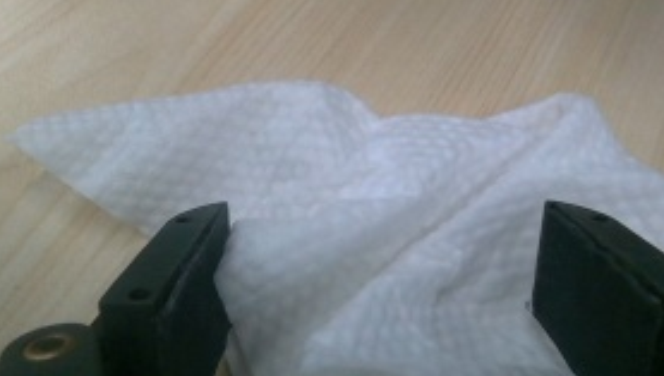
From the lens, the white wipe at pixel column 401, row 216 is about 9cm away.
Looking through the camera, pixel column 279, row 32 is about 14cm away.
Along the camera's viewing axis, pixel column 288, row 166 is 10cm out.
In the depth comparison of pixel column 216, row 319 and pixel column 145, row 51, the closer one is pixel column 216, row 319.
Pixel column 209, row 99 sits 11cm from the camera.
